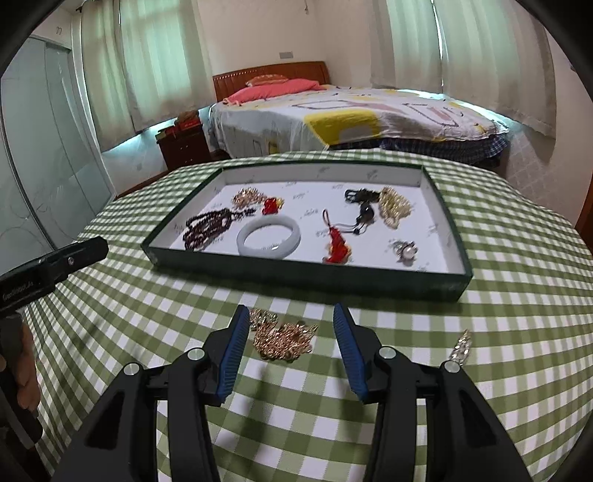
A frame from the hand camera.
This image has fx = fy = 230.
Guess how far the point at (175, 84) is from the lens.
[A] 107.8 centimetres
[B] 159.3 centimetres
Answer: B
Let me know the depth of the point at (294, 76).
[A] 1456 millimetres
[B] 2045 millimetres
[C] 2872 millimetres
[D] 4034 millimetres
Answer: B
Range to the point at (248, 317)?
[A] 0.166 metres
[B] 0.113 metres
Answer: B
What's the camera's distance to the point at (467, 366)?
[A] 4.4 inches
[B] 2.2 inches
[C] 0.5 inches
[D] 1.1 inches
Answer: A
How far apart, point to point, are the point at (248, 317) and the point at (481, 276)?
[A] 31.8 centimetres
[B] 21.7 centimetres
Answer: B
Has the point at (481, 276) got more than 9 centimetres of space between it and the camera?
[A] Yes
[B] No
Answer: A
